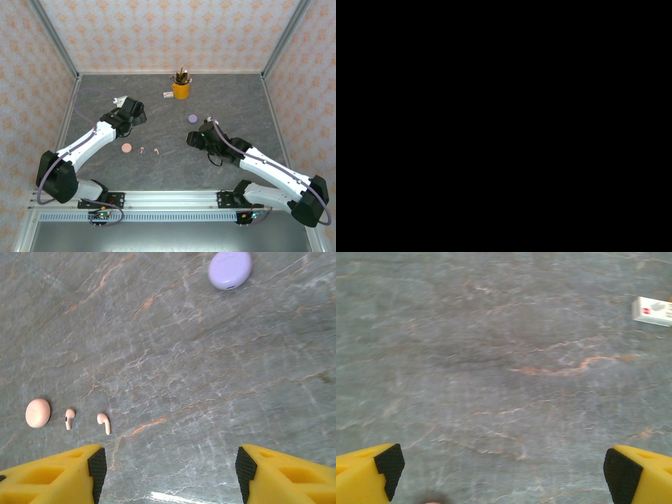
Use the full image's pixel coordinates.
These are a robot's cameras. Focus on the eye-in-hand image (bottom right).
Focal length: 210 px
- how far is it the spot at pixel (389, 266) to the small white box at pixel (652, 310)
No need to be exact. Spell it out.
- Three hundred sixty-six millimetres.
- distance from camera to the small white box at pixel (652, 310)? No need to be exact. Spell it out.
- Two hundred eighty-five millimetres.
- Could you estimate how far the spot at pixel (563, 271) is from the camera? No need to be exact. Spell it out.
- Three hundred four millimetres.
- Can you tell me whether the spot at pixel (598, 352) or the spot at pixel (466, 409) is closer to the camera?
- The spot at pixel (466, 409).
